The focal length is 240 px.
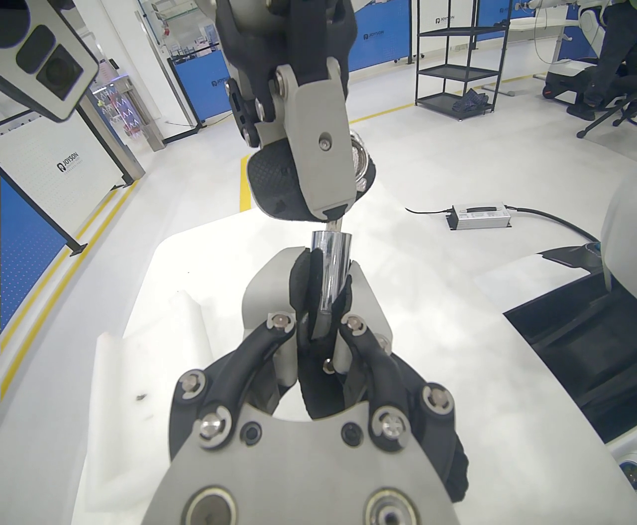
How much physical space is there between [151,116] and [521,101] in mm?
5405

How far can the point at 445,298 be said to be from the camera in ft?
1.120

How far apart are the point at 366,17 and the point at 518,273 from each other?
17.593 feet

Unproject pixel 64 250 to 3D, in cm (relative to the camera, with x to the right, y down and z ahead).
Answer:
(-234.7, -16.0, 218.1)

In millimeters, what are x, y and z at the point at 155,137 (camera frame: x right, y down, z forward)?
(-2698, -2314, 4130)

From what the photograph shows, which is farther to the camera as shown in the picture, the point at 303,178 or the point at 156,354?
the point at 156,354

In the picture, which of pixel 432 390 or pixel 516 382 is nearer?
pixel 432 390

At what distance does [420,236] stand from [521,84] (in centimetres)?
376.8

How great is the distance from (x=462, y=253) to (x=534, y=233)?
0.381 m

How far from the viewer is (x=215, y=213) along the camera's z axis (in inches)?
81.42

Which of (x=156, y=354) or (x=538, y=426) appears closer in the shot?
(x=538, y=426)

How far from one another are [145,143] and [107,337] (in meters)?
5.321

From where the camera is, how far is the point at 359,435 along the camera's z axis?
6.1 cm

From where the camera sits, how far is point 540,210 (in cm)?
123.0

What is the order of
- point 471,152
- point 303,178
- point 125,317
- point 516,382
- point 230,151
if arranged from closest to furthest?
point 303,178
point 516,382
point 125,317
point 471,152
point 230,151

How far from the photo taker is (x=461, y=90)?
2707 millimetres

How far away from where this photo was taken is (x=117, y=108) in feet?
11.948

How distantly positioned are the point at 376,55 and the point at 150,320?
5764 mm

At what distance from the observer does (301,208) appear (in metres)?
0.111

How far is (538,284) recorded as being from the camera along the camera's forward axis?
1.949 ft

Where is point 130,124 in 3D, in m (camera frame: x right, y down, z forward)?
(-3.008, -2.445, 3.888)

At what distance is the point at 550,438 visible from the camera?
0.209 meters

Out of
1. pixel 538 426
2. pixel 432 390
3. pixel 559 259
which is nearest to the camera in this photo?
pixel 432 390
